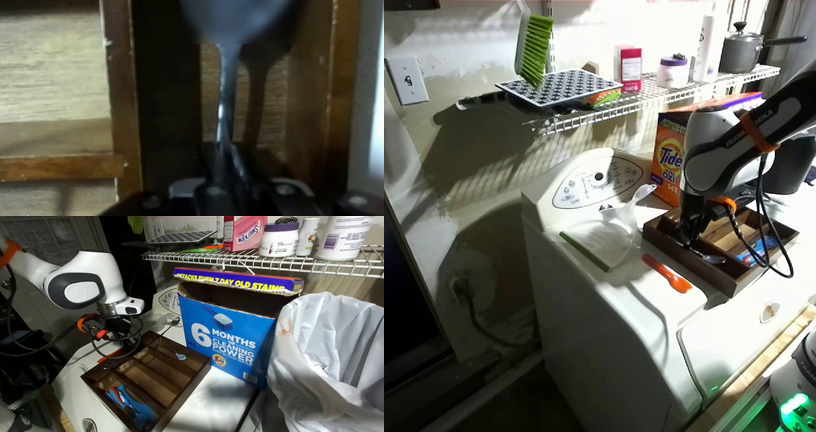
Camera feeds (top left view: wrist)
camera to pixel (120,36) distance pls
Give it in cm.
Around 13.6 centimetres
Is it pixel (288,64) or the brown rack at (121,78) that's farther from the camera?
Pixel (288,64)
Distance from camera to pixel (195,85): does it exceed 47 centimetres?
No
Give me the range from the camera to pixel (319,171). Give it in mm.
Around 159 millimetres
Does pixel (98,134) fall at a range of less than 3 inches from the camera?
No
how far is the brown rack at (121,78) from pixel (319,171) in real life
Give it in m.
Around 0.075 metres
